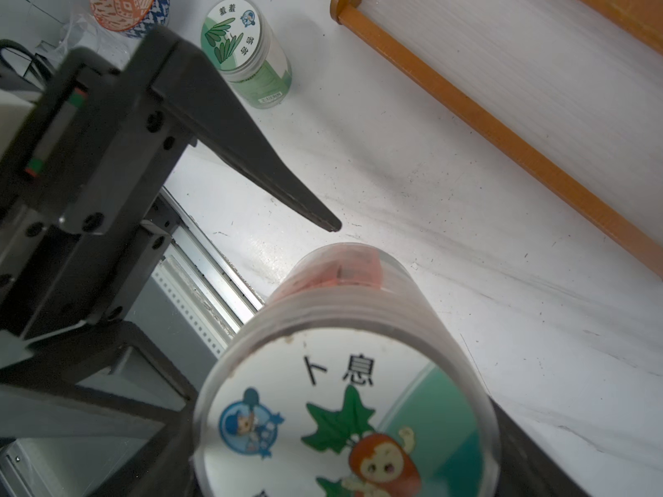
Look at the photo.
does the spot at (310, 50) exceed 700 millimetres in distance from the camera
Reply YES or NO.
Answer:
NO
does the spot at (392, 233) exceed 270 millimetres in distance from the camera
Reply YES or NO.
Answer:
YES
does the spot at (496, 127) exceed 700 millimetres in distance from the camera
Reply YES or NO.
Answer:
NO
does the spot at (147, 81) exceed 200 millimetres in distance from the camera
Reply YES or NO.
Answer:
NO
does the spot at (226, 275) exceed 900 millimetres in distance from the camera
Reply YES or NO.
Answer:
NO
does the spot at (343, 46) exceed 600 millimetres in distance from the camera
Reply YES or NO.
Answer:
NO
